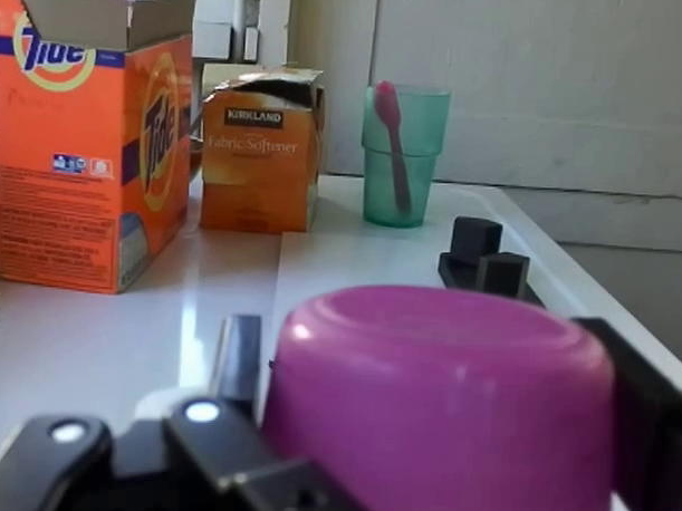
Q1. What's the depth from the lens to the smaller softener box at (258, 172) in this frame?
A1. Approximately 0.785 meters.

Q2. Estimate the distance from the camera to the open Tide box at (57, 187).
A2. Approximately 0.585 meters.

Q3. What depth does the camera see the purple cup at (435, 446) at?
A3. Approximately 0.120 meters.

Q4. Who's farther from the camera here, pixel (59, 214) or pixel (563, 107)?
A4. Pixel (563, 107).

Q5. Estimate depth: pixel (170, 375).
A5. Approximately 0.490 meters.

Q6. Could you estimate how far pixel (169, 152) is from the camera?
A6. Approximately 0.712 meters.

